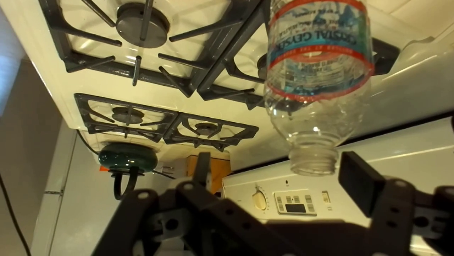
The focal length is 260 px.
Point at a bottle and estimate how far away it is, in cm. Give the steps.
Pixel: (320, 66)
Opposite edges: (265, 82), (370, 90)
Span in pixels = √((370 − 265)² + (90 − 82)²) = 105 px
Real span ≈ 6.1 cm
Distance = focal length × real span ÷ span in pixels = 260 × 6.1 ÷ 105 = 15.1 cm
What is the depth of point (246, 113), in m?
0.614
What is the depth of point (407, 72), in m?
0.387
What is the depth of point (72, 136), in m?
1.407
